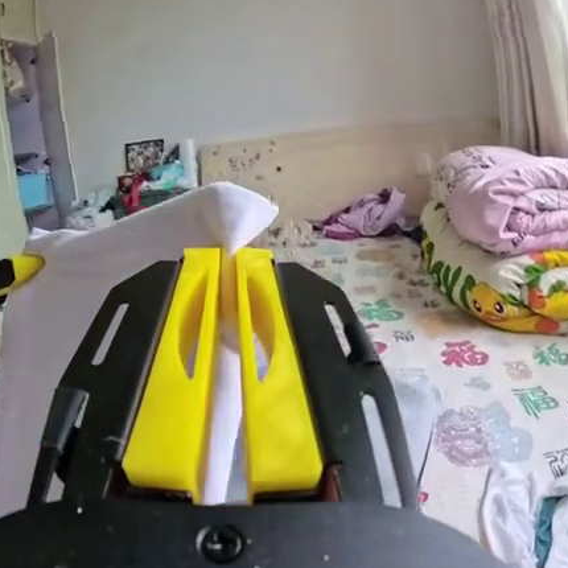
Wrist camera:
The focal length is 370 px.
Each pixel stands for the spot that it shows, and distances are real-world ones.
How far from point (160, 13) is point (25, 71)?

6.3 ft

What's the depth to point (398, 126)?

9.8 ft

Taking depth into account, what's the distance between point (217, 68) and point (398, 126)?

5.7 ft

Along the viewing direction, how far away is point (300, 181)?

10.9 ft

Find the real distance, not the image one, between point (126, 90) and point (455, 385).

12.7 ft

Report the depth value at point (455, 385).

3.8 ft

